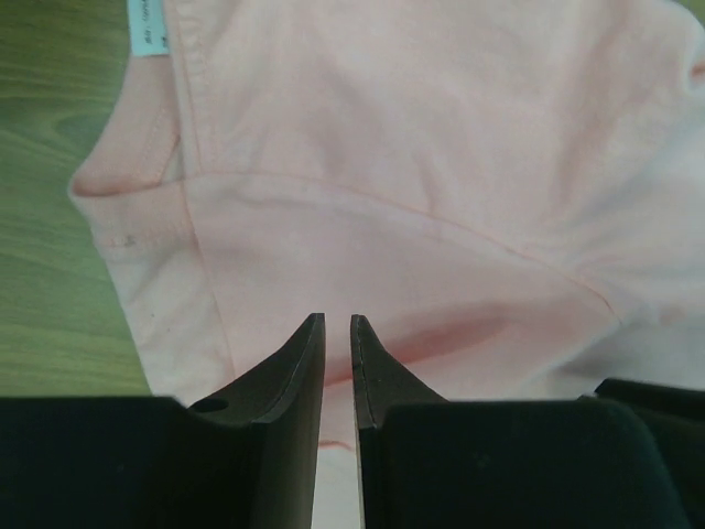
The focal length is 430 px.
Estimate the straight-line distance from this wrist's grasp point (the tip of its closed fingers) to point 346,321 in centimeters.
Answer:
6.8

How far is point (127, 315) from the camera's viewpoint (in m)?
0.189

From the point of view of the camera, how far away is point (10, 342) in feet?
0.627

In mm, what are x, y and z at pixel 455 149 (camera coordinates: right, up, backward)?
(46, 56, -200)

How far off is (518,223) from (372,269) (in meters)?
0.076

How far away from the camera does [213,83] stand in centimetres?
17.0

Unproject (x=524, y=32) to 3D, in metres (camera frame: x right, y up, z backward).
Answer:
(0.075, 0.105, -0.189)

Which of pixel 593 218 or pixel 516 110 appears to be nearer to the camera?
pixel 516 110

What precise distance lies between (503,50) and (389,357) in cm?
15.8

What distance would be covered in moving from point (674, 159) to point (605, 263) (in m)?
0.063

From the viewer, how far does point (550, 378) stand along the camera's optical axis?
24.9cm

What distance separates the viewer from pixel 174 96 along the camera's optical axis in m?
0.170

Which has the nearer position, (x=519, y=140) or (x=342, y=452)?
(x=519, y=140)

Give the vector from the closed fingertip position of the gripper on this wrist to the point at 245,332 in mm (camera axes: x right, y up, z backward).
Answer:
(-47, -11, -60)

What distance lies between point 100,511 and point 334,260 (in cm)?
17.8

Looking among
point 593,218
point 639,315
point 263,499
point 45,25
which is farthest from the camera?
point 639,315

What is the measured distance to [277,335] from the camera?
212mm

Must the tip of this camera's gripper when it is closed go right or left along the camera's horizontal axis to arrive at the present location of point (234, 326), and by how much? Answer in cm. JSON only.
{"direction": "left", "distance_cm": 5.2}

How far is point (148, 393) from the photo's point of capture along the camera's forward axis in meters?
0.212

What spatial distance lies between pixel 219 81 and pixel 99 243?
8.0cm

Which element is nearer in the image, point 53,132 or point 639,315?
point 53,132

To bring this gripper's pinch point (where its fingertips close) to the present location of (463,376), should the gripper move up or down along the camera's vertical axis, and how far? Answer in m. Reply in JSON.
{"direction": "down", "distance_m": 0.038}

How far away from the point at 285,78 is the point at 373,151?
0.047 m

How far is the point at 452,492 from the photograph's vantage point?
30 millimetres

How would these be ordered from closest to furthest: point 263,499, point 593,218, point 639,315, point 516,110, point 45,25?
point 263,499, point 45,25, point 516,110, point 593,218, point 639,315

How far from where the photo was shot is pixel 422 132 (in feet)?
0.635

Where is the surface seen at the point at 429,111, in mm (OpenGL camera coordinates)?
(33, 70, -191)
